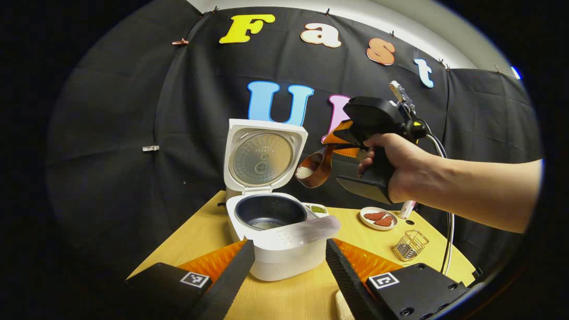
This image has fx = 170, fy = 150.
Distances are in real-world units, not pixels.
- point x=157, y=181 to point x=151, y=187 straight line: 61 millimeters
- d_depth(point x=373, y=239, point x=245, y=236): 238 millimeters
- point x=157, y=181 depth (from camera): 722 millimeters
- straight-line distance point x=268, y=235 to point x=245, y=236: 45 millimeters
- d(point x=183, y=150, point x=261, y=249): 752 millimeters
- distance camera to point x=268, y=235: 287 millimeters
